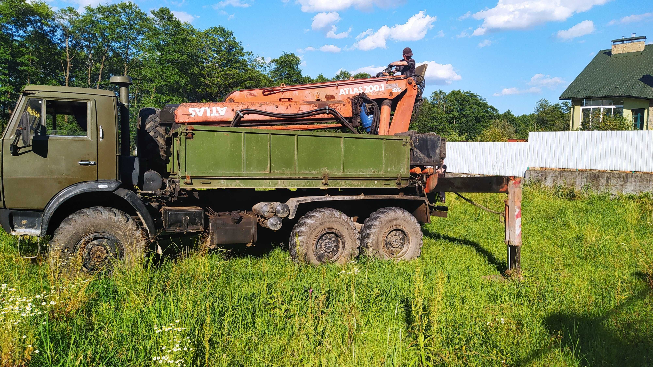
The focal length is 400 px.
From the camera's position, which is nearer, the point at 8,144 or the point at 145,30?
the point at 8,144

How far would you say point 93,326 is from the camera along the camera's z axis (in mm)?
3713

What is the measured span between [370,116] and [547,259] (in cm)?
401

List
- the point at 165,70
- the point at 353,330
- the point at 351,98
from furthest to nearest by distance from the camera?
the point at 165,70
the point at 351,98
the point at 353,330

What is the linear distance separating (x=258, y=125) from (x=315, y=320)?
406cm

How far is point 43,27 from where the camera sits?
4000 cm

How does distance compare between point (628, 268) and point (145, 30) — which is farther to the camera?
point (145, 30)

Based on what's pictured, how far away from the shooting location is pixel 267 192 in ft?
20.9

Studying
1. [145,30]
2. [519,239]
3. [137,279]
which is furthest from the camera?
[145,30]

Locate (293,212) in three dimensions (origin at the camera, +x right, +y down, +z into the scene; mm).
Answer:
(-499, 447, 5996)

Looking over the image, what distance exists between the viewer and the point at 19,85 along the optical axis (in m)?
33.8

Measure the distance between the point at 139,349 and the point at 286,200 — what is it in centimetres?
351

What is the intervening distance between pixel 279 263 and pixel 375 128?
3129 millimetres

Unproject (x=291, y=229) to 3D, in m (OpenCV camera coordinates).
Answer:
(-0.66, 0.85, 7.32)

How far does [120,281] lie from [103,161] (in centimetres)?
183

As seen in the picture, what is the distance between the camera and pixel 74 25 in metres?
44.6

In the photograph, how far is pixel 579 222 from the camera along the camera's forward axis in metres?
9.66

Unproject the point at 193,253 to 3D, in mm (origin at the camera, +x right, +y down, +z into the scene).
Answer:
(-1902, 1008, 5652)

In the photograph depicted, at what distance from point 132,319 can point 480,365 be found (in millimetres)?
3113

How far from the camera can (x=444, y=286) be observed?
5.08m

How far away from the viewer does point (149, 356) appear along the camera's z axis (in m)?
3.18

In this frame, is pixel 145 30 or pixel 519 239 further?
pixel 145 30

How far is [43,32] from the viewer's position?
3994 centimetres
